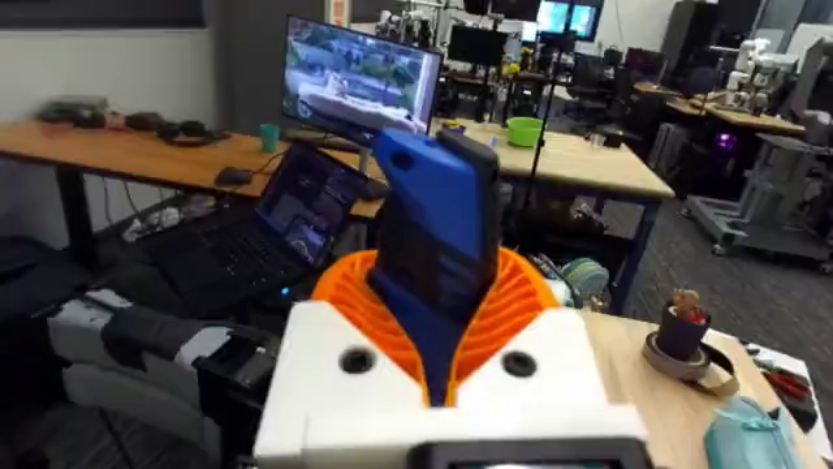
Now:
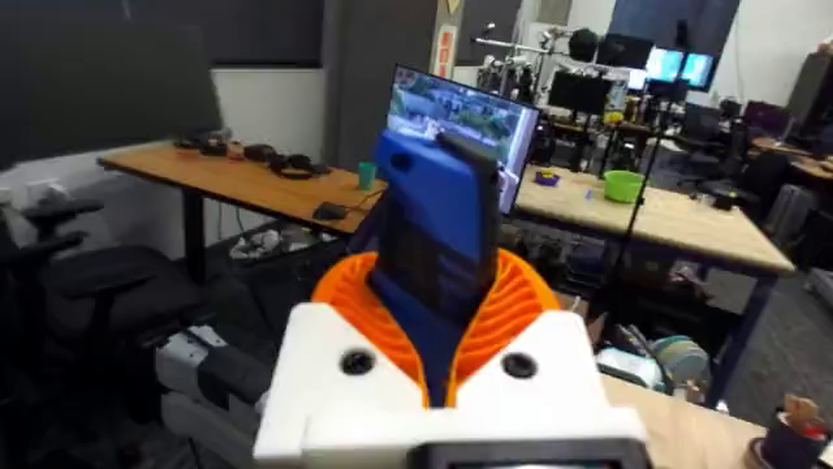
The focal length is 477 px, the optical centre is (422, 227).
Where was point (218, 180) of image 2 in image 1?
[99, 154]
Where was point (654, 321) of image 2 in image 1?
[560, 251]
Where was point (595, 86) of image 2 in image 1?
[491, 39]
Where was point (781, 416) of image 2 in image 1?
[671, 309]
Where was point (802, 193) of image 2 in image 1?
[676, 130]
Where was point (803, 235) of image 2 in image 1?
[679, 167]
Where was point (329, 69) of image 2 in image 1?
[215, 28]
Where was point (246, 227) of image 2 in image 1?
[139, 205]
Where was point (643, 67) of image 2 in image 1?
[534, 19]
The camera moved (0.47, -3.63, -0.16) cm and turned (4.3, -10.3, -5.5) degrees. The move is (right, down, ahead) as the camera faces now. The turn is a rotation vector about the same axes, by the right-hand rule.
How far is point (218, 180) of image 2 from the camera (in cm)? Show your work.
Same point in image 1: (99, 154)
Lens distortion: small
With the camera's turn undone = (99, 154) rotated by (-4.3, 10.3, 5.5) degrees = (220, 172)
Disparity in y = 172 - 180 = -8 px, too small to triangulate
Depth by eye ≈ 188.6 cm
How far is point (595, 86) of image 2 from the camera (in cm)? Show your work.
Same point in image 1: (491, 39)
Lens distortion: small
With the camera's turn undone = (491, 39) rotated by (-4.3, 10.3, 5.5) degrees = (595, 83)
Disparity in y = 83 - 86 = -3 px, too small to triangulate
Depth by eye ≈ 467.5 cm
